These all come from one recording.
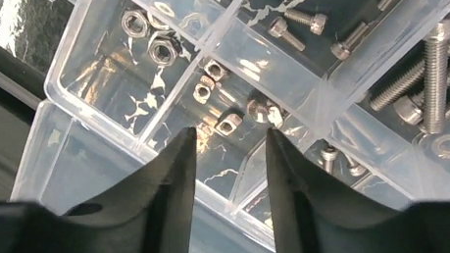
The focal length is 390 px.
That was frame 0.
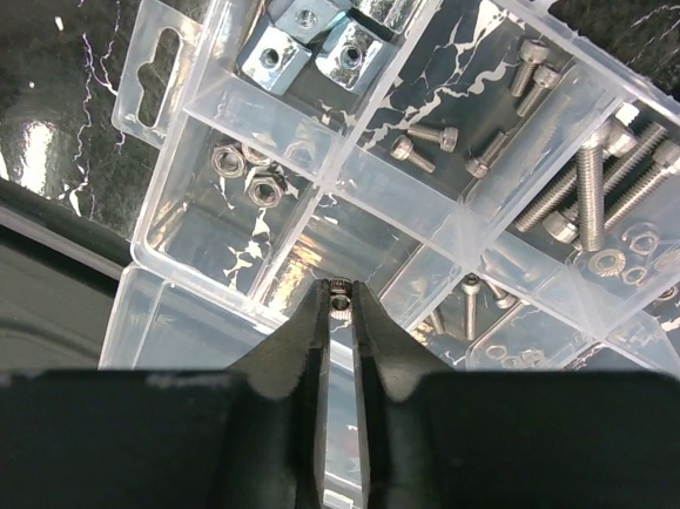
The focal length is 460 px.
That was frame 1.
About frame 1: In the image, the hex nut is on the left.
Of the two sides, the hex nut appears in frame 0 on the left.
